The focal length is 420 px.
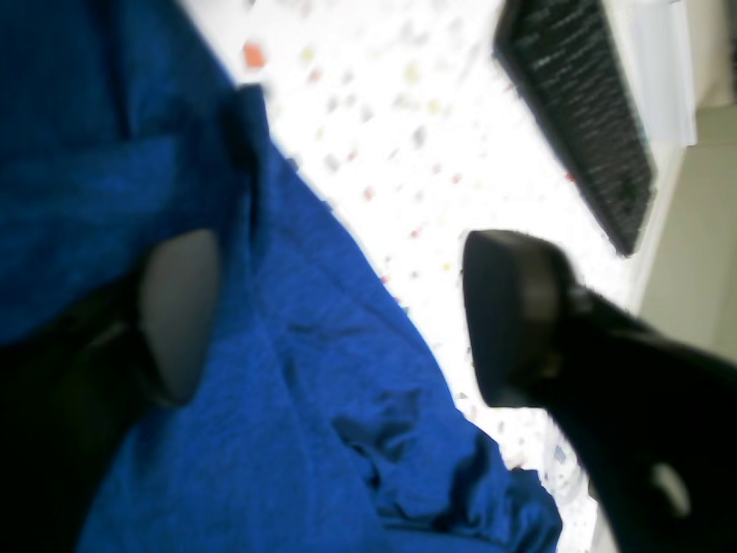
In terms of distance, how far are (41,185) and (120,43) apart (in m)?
0.056

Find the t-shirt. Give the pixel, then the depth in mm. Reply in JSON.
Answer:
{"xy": [310, 383], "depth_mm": 215}

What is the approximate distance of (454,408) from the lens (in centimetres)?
31.5

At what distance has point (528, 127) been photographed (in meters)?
0.363

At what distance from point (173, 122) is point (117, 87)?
0.068ft

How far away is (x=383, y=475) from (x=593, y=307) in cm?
19.8

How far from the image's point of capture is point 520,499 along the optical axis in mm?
394

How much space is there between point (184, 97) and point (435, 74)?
0.545 ft

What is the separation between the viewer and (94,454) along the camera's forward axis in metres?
0.071

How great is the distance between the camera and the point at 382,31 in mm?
230

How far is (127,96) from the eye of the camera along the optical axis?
14.3 centimetres

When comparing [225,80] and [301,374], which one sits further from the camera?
[301,374]

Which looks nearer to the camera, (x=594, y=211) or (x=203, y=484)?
(x=203, y=484)

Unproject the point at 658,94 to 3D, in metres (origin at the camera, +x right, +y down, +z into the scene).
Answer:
(0.366, -0.230, 0.546)

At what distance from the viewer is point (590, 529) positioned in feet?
2.080

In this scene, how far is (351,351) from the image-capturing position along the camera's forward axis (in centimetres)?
23.7

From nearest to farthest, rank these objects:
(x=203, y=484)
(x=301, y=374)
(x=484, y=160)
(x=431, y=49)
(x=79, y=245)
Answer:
(x=79, y=245) → (x=203, y=484) → (x=301, y=374) → (x=431, y=49) → (x=484, y=160)

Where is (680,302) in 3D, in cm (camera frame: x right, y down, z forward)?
(50.1, 4.3, 69.3)
